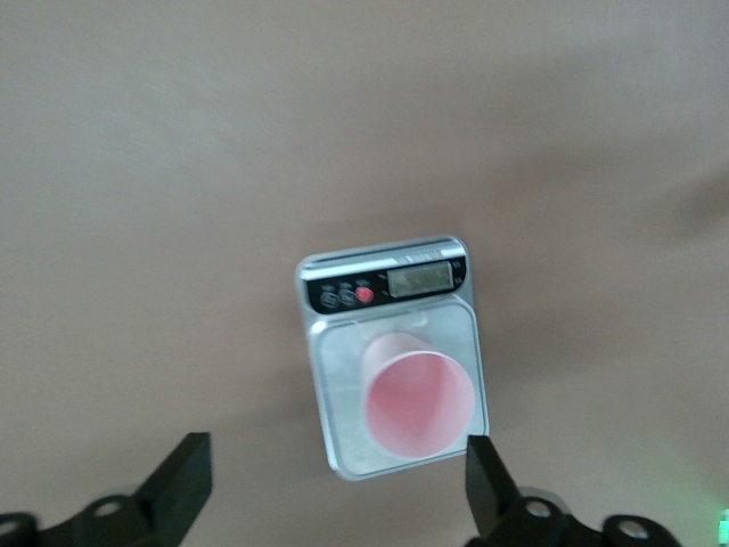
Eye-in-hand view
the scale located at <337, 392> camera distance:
35.2 centimetres
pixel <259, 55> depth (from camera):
32.7 centimetres
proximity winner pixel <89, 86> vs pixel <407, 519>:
pixel <89, 86>
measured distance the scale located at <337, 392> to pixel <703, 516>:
44.9 centimetres
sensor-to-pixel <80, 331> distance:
34.8 centimetres
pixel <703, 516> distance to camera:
48.4 centimetres
